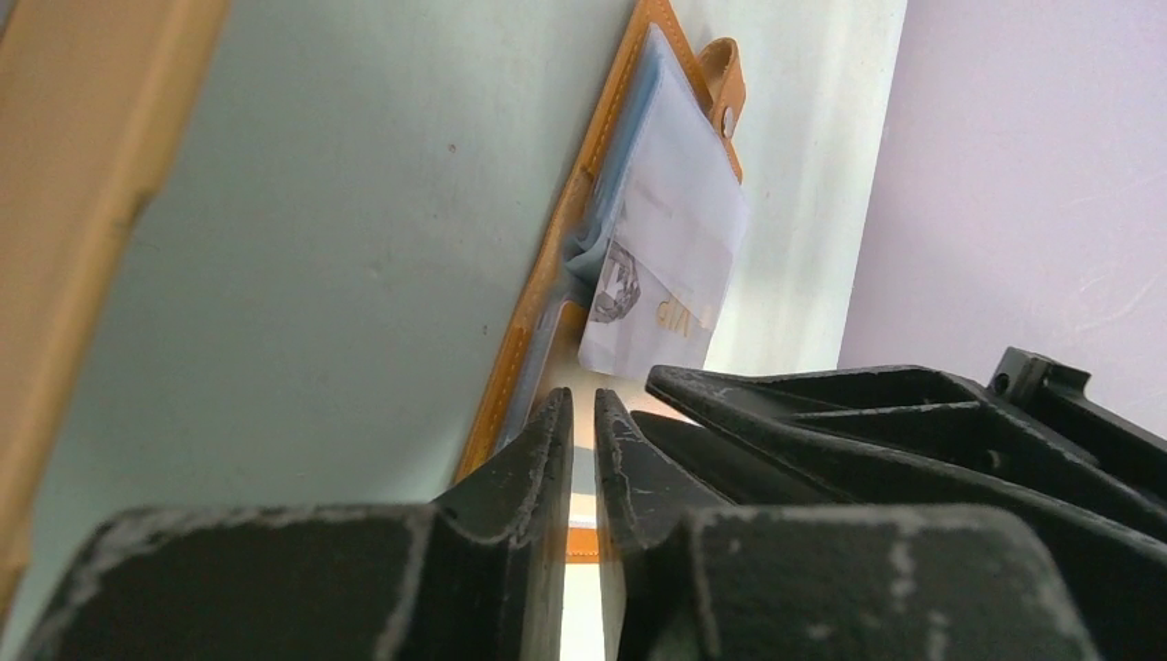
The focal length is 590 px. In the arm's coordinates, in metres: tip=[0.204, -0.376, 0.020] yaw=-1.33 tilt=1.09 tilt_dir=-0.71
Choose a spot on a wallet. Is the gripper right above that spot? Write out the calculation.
Wallet: pixel (537, 364)
Spot straight below the gripper: (580, 402)
Offset right in the picture ≈ 0.000 m
Offset up in the picture ≈ 0.008 m
Picture right, in the arm's axes = (cos(yaw), sin(yaw)) = (cos(-1.33), sin(-1.33)) = (0.238, -0.971)
Picture up, in the arm's axes = (-sin(yaw), cos(yaw)) = (0.971, 0.238)
Move = offset right · picture right + offset up · picture up = 0.000 · (0.238, -0.971) + 0.008 · (0.971, 0.238) = (0.008, 0.002) m
Target = tip + move = (0.204, -0.376) + (0.008, 0.002) = (0.212, -0.374) m
Length of the move = √(0.008² + 0.002²) = 0.008 m
Lined up (within 0.02 m)? 0.008 < 0.02, so yes
